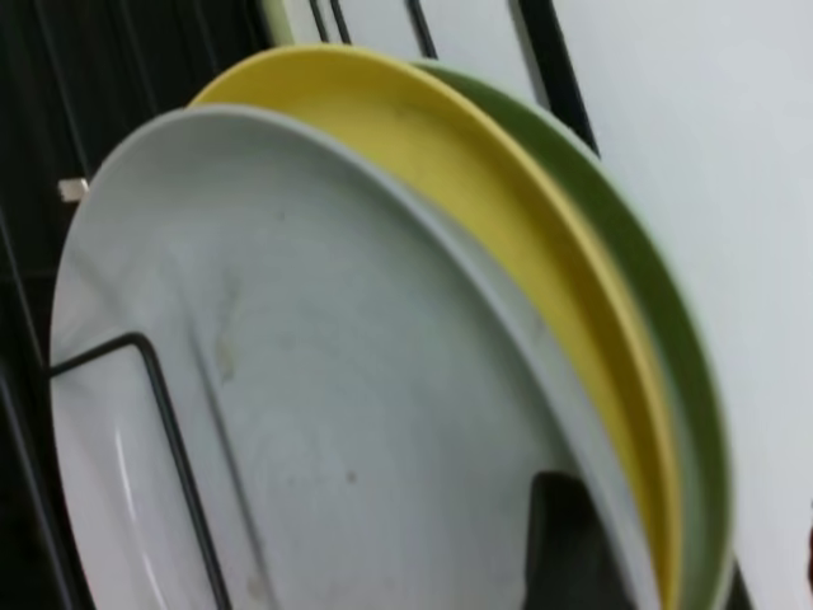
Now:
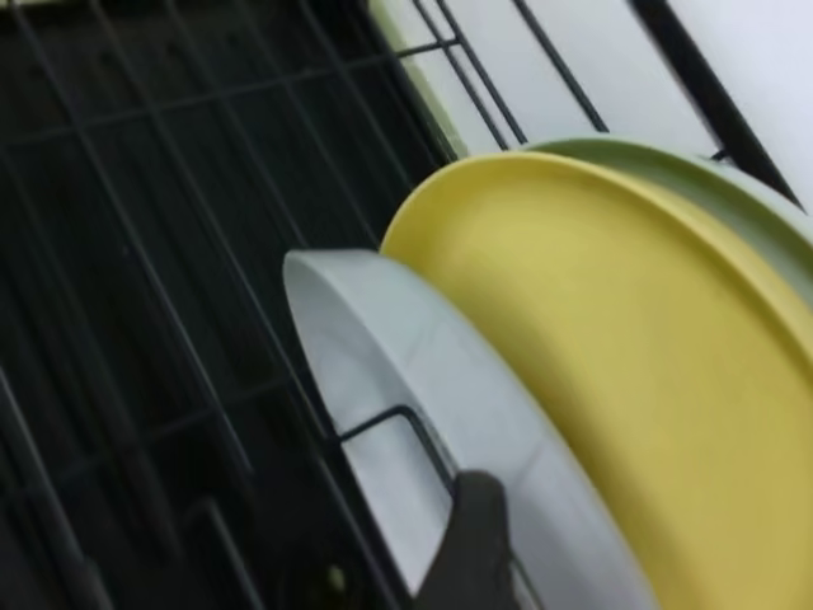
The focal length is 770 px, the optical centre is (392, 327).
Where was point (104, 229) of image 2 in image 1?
out of view
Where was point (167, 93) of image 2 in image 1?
out of view
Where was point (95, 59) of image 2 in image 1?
out of view
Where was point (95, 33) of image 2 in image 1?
out of view
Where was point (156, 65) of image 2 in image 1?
out of view
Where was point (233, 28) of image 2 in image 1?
out of view
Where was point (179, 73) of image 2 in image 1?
out of view
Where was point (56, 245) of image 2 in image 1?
out of view
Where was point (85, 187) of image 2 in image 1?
out of view
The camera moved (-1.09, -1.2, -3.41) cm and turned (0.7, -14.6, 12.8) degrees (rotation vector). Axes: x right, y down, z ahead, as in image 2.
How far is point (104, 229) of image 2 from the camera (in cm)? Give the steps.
In image 1: out of view, so can't triangulate
Estimated depth ≈ 31.0 cm
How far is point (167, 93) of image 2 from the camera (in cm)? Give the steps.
In image 1: out of view, so can't triangulate
Estimated depth ≈ 34.2 cm
